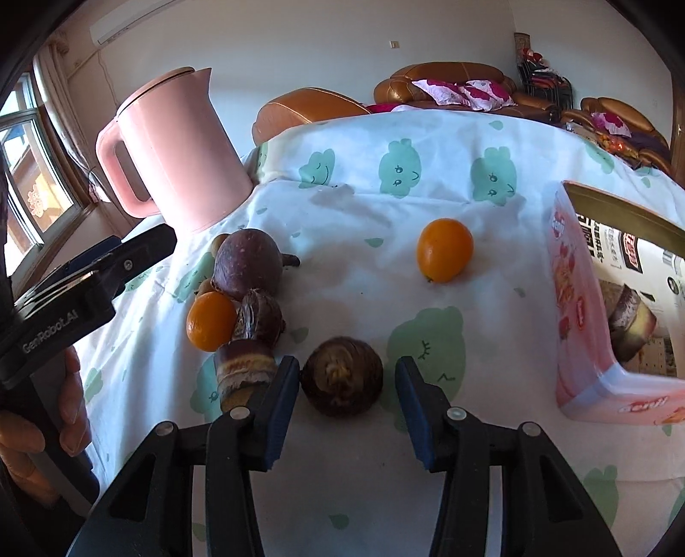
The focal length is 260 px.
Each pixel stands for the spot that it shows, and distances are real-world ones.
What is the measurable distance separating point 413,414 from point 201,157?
331 mm

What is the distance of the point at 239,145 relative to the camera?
1813mm

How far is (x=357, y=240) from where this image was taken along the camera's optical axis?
0.198 m

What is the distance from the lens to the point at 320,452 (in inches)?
4.15

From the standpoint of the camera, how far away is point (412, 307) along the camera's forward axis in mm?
147

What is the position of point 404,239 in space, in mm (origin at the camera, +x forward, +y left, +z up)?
(186, -43, 41)

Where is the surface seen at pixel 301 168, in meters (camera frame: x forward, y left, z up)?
(0.279, 0.051, 0.148)

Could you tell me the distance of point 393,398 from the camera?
0.380 ft

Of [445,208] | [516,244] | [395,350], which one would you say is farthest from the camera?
[445,208]

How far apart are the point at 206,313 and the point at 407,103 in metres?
2.344

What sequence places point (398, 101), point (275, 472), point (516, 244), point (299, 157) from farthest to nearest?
point (398, 101)
point (299, 157)
point (516, 244)
point (275, 472)

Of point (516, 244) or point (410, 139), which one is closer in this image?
point (516, 244)

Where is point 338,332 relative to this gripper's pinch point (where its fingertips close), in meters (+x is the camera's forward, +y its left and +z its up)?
(0.019, 0.005, 0.016)

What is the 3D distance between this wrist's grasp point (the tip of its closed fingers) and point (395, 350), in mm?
26

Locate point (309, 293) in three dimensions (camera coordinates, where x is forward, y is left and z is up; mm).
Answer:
(173, 24, 1)

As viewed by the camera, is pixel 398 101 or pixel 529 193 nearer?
pixel 529 193

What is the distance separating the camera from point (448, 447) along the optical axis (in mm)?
61

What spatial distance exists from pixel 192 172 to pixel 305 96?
1056 mm

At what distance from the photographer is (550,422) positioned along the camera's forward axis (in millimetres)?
84

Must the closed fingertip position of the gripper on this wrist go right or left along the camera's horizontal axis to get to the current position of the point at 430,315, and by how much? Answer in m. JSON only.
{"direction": "right", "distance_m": 0.046}

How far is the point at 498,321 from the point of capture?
125 mm

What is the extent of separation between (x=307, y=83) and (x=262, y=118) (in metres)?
0.909

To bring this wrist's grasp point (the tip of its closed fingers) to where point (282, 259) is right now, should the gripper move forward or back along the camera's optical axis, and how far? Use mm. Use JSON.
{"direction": "forward", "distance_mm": 62}

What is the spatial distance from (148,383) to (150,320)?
72 millimetres

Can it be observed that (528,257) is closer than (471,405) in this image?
No

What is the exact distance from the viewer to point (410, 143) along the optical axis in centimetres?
21.7

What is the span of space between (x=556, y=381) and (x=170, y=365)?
243 millimetres
